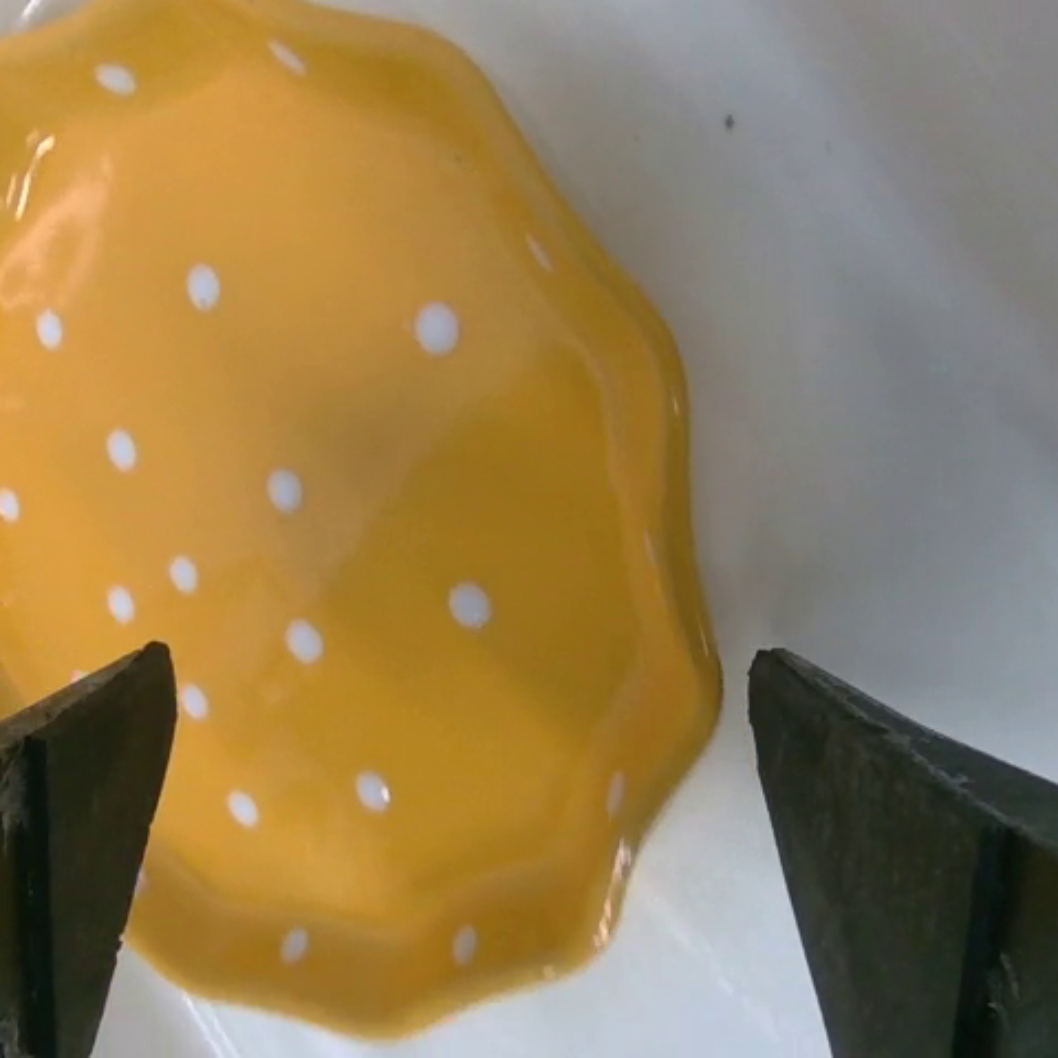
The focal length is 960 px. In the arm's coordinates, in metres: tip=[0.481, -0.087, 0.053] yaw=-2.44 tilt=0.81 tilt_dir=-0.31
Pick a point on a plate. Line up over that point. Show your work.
Plate: pixel (274, 402)
Spot straight below the gripper: (527, 627)
Gap right in the image: about -0.054 m
Gap up in the image: about 0.037 m
Image right, in the arm's axes = (cos(yaw), sin(yaw)) = (cos(-2.44), sin(-2.44)) = (-0.764, -0.645)
Image up, in the arm's axes = (-sin(yaw), cos(yaw)) = (0.645, -0.764)
Move = gap right * image right + gap up * image up = -0.054 * (-0.764, -0.645) + 0.037 * (0.645, -0.764) = (0.065, 0.007) m
Target = tip + move = (0.481, -0.087) + (0.065, 0.007) = (0.546, -0.080) m
Length of the move = sqrt(0.065^2 + 0.007^2) = 0.065 m
Lined up already (within 0.02 m)? 0.065 >= 0.02, so no
